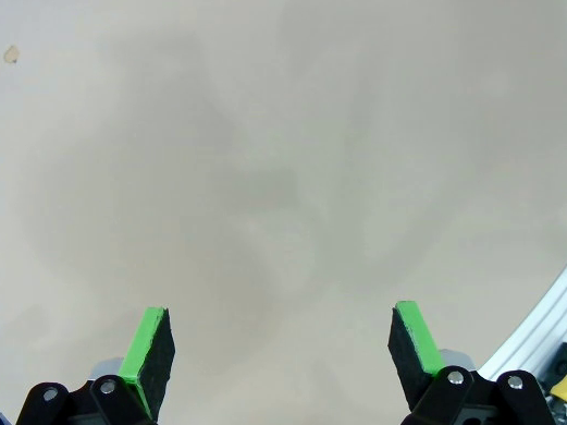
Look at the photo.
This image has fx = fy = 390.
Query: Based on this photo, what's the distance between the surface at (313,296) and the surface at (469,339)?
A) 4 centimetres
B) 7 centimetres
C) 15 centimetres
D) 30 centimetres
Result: C)
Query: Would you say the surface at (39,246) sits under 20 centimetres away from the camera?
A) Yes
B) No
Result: B)
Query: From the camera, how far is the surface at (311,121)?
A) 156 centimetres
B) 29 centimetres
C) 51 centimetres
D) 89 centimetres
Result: B)
